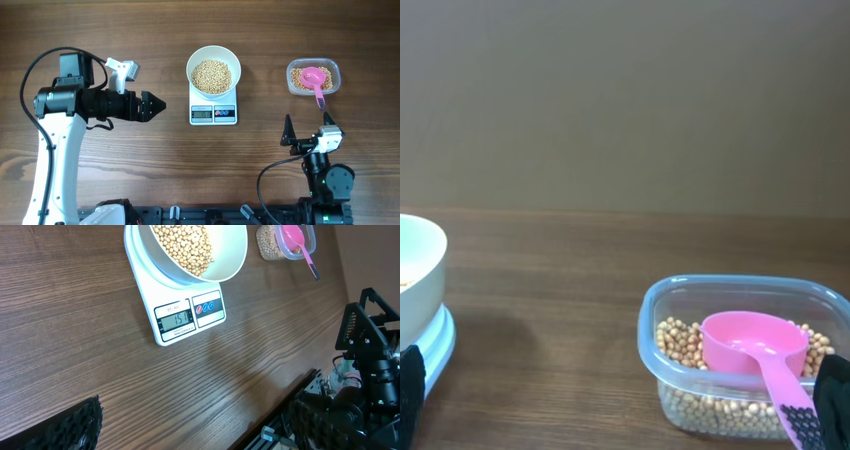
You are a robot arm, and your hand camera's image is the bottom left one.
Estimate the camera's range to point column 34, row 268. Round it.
It's roughly 24 centimetres from the lens.
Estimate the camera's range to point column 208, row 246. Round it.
It's roughly 33 centimetres from the lens.
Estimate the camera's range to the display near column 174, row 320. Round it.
It's roughly 32 centimetres from the lens.
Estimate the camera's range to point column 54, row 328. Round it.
It's roughly 25 centimetres from the lens.
